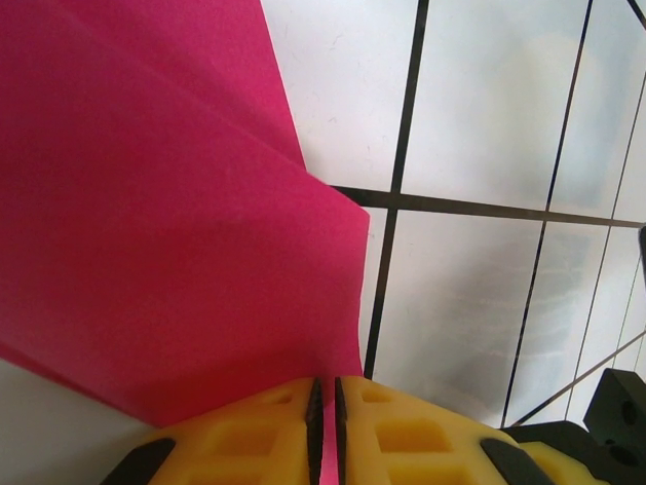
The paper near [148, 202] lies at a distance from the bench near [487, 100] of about 4.1 inches.
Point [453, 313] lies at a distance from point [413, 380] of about 1.0 inches.
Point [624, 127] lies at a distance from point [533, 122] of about 4.5 inches.
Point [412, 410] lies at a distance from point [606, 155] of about 7.8 inches.
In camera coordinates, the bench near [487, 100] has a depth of 4.7 inches.
